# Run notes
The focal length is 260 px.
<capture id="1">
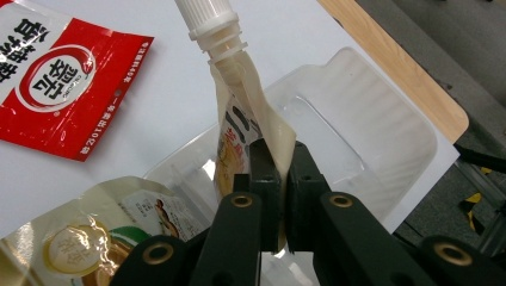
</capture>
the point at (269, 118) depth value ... 3.6 inches.
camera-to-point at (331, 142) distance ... 12.1 inches.
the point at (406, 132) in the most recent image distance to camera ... 9.8 inches.
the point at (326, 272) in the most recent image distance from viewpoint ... 2.6 inches.
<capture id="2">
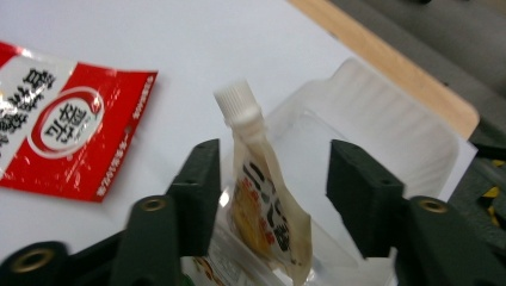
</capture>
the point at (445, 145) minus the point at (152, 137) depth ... -1.9 inches.
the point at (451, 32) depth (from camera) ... 55.9 inches.
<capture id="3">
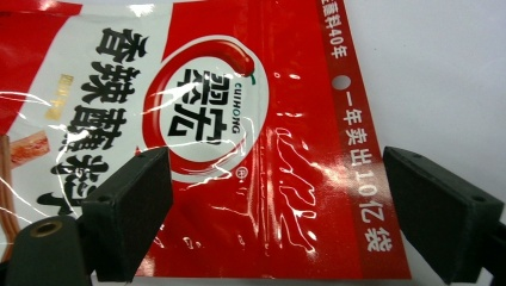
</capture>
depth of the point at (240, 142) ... 4.5 inches.
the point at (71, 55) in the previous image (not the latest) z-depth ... 12.2 inches.
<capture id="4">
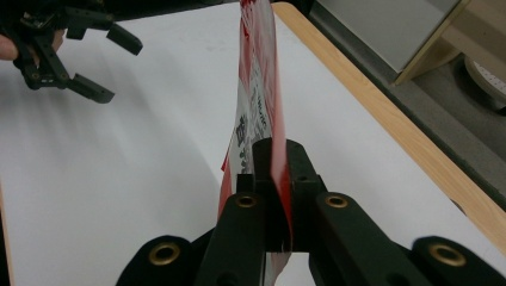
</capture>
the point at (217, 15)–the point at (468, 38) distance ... 46.4 inches.
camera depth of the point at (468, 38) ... 43.7 inches.
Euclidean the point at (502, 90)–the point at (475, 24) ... 21.8 inches.
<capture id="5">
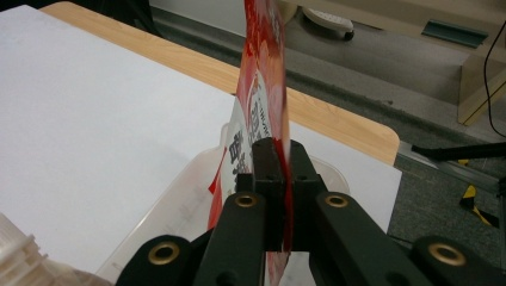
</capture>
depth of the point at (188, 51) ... 19.9 inches.
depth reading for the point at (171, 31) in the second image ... 13.7 inches.
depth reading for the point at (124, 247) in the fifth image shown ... 9.5 inches.
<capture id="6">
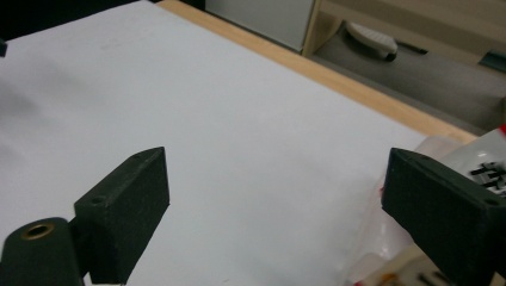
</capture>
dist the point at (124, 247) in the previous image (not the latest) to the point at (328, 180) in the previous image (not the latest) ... 7.7 inches.
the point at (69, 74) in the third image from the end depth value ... 15.0 inches.
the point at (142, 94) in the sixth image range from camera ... 15.1 inches.
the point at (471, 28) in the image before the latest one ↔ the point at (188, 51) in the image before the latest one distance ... 44.8 inches.
